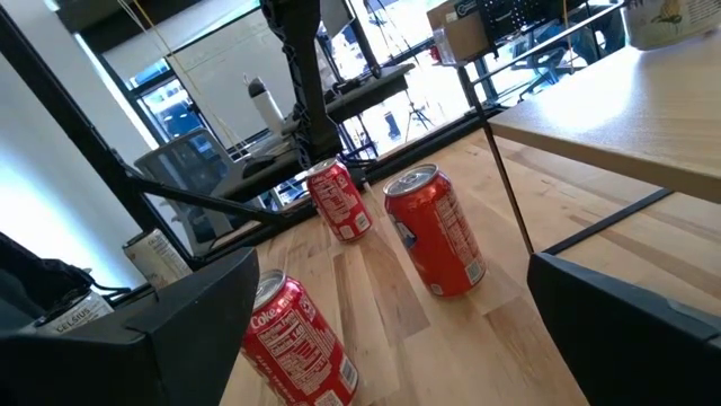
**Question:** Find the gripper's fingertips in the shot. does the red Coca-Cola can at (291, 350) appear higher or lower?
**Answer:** lower

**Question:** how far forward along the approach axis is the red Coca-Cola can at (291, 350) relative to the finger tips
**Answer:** ~0.120 m

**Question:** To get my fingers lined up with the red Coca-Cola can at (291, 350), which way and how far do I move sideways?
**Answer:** left: 0.068 m

